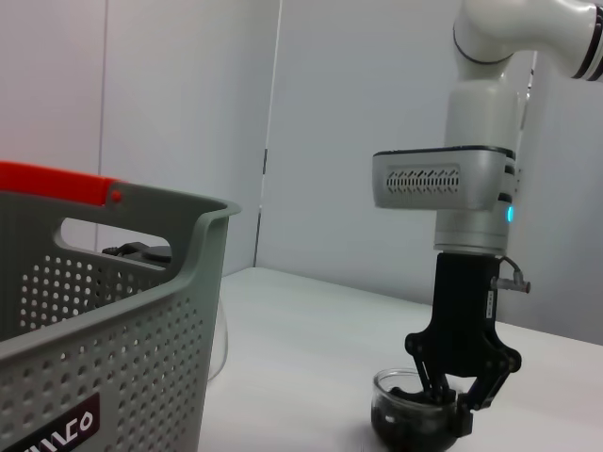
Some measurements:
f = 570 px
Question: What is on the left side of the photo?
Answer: A gray plastic basket

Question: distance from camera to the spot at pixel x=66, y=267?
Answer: 47.9 centimeters

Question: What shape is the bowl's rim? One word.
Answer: Round

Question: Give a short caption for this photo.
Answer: A robot arm reaches down to a bowl on a white table beside a gray basket.

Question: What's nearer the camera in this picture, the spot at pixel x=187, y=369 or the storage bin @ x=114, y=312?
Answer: the storage bin @ x=114, y=312

